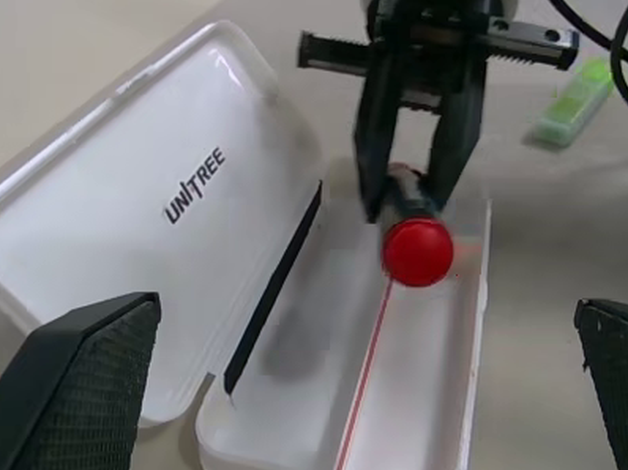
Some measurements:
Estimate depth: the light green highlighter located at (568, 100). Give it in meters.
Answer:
Maybe 0.400 m.
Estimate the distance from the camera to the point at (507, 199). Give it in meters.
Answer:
Depth: 0.322 m.
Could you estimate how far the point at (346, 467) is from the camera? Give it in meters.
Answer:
About 0.198 m from the camera.
